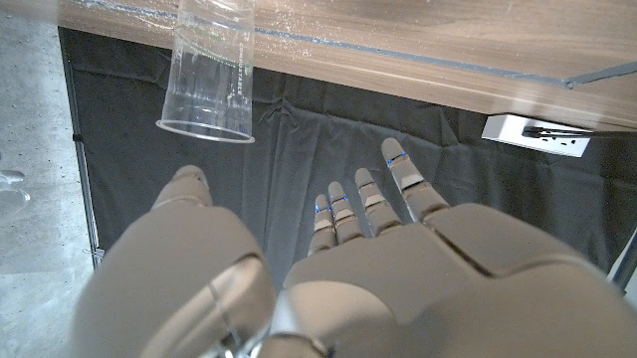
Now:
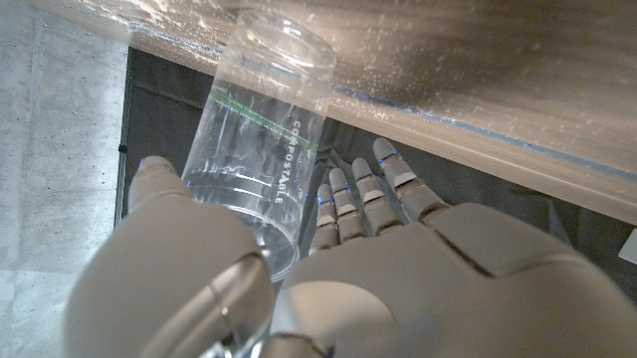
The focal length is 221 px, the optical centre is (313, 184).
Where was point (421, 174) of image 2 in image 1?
[355, 106]
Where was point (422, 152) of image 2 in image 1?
[353, 88]
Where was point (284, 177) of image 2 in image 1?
[238, 76]
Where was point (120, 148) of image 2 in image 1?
[75, 138]
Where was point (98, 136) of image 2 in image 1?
[46, 128]
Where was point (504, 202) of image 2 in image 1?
[413, 116]
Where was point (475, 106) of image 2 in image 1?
[337, 27]
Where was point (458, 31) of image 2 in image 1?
out of view
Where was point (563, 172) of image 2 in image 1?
[413, 71]
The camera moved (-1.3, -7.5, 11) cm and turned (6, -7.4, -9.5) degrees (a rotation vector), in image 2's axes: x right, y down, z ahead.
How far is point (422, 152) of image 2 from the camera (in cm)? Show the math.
In image 1: (353, 88)
Lens distortion: small, but non-square pixels can throw off triangulation
Estimated depth: about 41.7 cm
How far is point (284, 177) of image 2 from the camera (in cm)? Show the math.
In image 1: (238, 76)
Lens distortion: small, but non-square pixels can throw off triangulation
Estimated depth: about 11.1 cm
